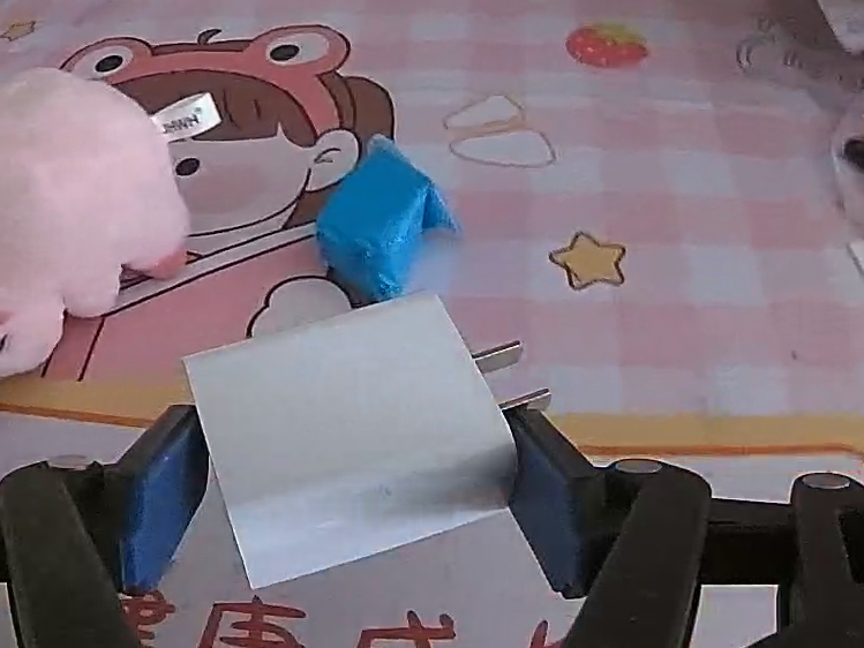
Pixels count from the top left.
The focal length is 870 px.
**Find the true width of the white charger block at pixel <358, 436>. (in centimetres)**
About 4.5cm.

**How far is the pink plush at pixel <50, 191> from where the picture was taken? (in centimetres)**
About 23.3cm.

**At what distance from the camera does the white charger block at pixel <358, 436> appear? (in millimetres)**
About 130mm.

